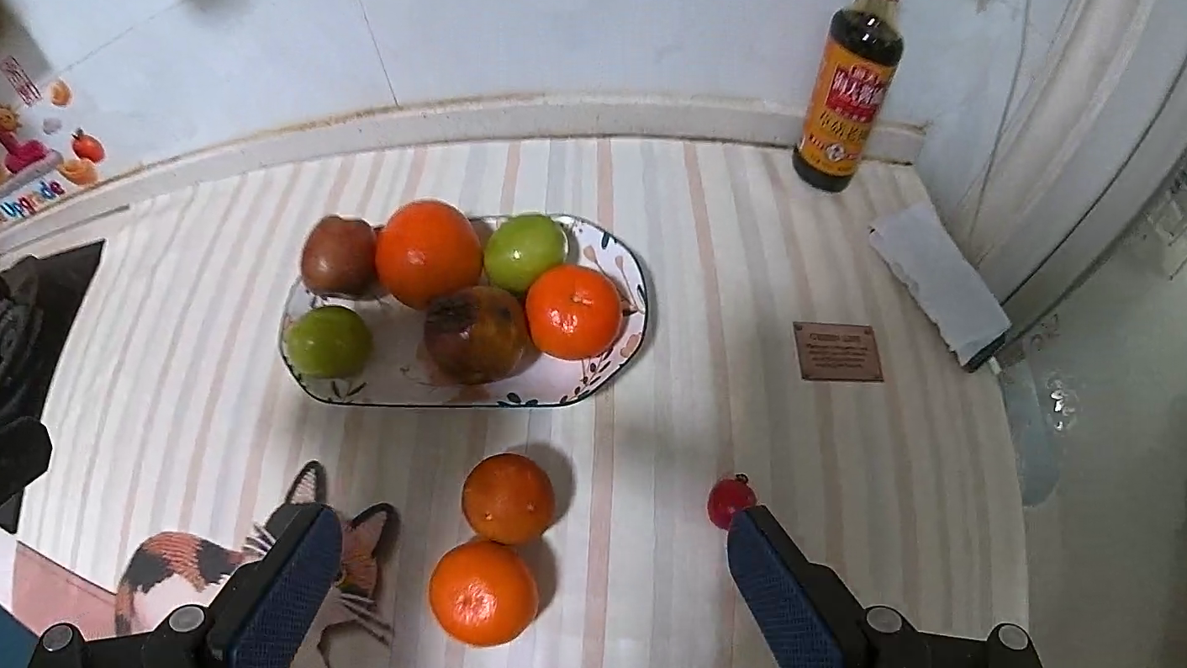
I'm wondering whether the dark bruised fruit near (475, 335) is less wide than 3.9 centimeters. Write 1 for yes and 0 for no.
0
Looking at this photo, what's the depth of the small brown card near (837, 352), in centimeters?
Approx. 34.4 centimeters.
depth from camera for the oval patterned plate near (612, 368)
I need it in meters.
Approx. 0.326 meters.
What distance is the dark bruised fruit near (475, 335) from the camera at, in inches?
Approx. 11.9 inches.
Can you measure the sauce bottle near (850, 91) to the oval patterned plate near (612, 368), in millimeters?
Approx. 296 millimeters.
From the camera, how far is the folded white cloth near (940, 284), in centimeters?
Approx. 34.2 centimeters.
